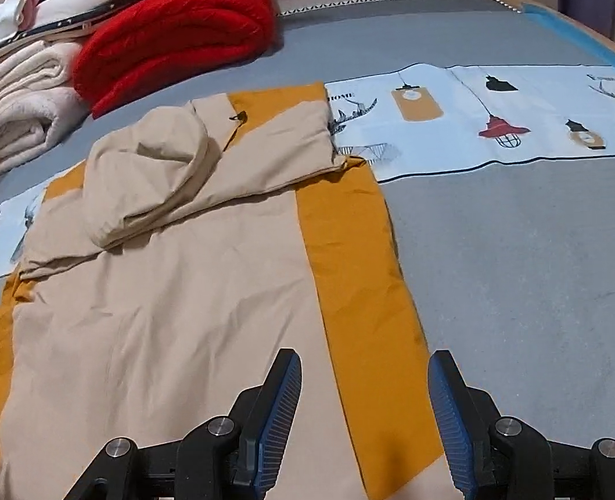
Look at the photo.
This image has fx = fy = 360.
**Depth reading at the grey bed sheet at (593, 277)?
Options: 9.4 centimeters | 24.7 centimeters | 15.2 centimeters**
24.7 centimeters

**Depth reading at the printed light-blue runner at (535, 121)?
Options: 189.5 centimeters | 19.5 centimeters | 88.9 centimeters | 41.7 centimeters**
41.7 centimeters

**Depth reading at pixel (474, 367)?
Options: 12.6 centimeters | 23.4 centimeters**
23.4 centimeters

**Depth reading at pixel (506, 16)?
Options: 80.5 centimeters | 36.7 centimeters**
80.5 centimeters

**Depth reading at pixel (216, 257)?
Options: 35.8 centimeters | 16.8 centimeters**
35.8 centimeters

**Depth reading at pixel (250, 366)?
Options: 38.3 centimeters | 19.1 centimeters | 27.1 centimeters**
27.1 centimeters

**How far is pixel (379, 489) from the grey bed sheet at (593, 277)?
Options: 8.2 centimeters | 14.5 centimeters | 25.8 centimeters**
25.8 centimeters

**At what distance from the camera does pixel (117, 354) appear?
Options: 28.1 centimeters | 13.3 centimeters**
28.1 centimeters

